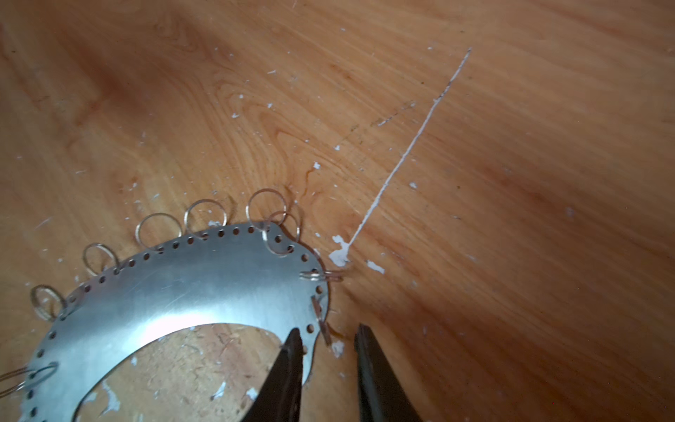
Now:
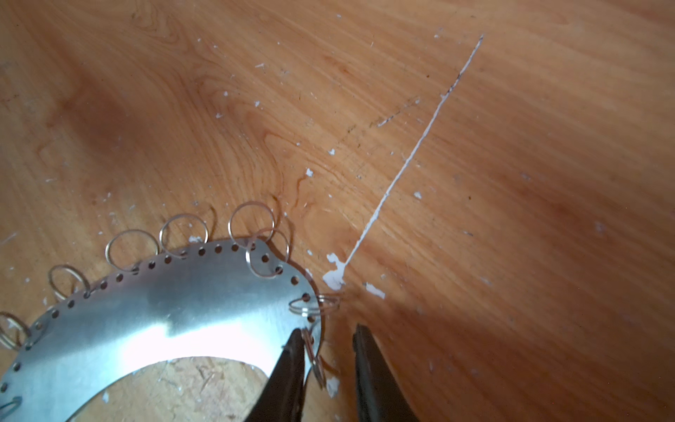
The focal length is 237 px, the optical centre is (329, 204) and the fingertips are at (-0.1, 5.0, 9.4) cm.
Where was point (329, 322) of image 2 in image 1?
[335, 294]
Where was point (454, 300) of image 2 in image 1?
[444, 274]
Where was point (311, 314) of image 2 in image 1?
[319, 286]
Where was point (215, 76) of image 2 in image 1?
[231, 81]
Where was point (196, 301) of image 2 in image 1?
[216, 276]
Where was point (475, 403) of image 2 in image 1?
[462, 360]
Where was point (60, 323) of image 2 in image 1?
[92, 297]
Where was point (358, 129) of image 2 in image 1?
[360, 128]
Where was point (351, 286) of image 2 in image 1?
[354, 263]
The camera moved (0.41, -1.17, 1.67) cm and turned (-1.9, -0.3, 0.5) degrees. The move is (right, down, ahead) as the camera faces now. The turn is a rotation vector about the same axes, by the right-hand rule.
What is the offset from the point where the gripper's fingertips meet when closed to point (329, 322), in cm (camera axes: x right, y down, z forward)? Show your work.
Match in image 1: (335, 294)
Lens distortion: small
With the camera's turn undone = (335, 294) rotated by (1.9, 0.3, -0.5) degrees = (337, 285)
Shift in y = 285 - 322 = -37 px
Pixels from centre = 285 - 204 = 81 px
Depth = (focal length * move down - pixels from centre * move ahead) / shift = (237 * (-1.17) - 81 * 1.67) / (-37) = (-277.29 - 135.27) / (-37) = -412.56 / (-37) = 11.2 cm
Right of the camera ~ 0.0 cm
Down from the camera ~ 5.2 cm
Offset = (right, down, depth) - fingertips = (0.0, 5.2, 11.2) - (-0.1, 5.0, 9.4) = (0.1, 0.2, 1.8) cm
Would the fingertips close on that exact spot? maybe
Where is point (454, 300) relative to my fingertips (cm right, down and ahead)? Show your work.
Match in image 1: (444, 274)
Lens distortion: small
With the camera's turn undone = (444, 274) rotated by (1.9, 0.3, -0.5) degrees = (445, 265)
Shift in y = 265 - 300 = -35 px
Pixels from centre = 265 - 204 = 61 px
Depth = (focal length * move down - pixels from centre * move ahead) / shift = (237 * (-1.17) - 61 * 1.67) / (-35) = (-277.29 - 101.87) / (-35) = -379.16 / (-35) = 10.8 cm
Right of the camera ~ 5.7 cm
Down from the camera ~ 4.1 cm
Offset = (right, down, depth) - fingertips = (5.7, 4.1, 10.8) - (-0.1, 5.0, 9.4) = (5.8, -0.9, 1.4) cm
Would the fingertips close on that exact spot? no
